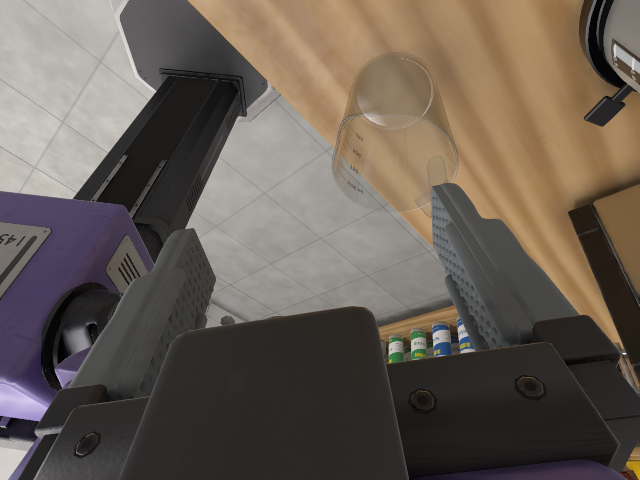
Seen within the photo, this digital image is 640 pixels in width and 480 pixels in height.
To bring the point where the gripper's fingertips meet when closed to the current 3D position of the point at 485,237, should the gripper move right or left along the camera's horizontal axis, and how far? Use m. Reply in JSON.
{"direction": "right", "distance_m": 0.051}

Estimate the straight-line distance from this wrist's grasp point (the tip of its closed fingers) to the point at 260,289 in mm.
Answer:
2355

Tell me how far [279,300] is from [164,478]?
2.54 metres

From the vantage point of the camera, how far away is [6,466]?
2009 mm

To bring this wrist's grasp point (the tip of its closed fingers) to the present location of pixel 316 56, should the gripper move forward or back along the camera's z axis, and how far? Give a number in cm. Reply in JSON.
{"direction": "forward", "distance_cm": 28.0}

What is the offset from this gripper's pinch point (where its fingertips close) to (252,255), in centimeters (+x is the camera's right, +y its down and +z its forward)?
(-38.6, 9.1, 202.9)

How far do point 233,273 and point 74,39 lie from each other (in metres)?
1.40

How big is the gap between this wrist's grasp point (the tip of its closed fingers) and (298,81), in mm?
361

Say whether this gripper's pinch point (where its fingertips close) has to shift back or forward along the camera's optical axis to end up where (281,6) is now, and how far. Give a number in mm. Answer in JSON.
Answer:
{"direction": "forward", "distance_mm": 244}

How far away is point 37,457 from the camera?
3.19 inches

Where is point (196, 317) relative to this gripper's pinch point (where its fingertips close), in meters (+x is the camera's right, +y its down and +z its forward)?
(-0.045, 0.031, -0.016)

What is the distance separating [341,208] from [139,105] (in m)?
0.95

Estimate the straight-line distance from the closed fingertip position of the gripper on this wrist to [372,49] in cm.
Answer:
34.5

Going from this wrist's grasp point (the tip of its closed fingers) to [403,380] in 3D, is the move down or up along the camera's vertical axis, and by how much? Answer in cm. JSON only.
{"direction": "down", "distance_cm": 2.7}

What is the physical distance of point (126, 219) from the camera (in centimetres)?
51.5

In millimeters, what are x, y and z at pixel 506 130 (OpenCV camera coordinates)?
(235, -138, 480)

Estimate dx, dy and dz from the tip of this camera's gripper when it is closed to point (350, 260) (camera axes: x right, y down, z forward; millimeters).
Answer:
(171, 116, 1955)

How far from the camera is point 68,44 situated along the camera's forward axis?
1355mm

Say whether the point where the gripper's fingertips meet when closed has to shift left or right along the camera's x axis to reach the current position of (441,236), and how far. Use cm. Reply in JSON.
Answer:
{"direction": "right", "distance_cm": 4.7}

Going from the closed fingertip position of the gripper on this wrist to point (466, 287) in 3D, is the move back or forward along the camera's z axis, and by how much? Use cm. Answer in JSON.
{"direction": "back", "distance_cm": 4.0}
